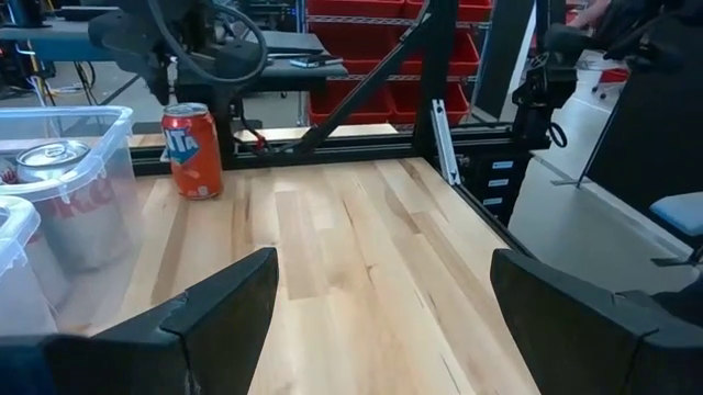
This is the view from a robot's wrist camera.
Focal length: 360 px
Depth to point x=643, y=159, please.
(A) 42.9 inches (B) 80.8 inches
B
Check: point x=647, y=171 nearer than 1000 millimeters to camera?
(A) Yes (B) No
B
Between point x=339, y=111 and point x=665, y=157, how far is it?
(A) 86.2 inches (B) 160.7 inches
A
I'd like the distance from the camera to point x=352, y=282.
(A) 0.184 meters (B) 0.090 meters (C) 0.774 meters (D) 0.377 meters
D
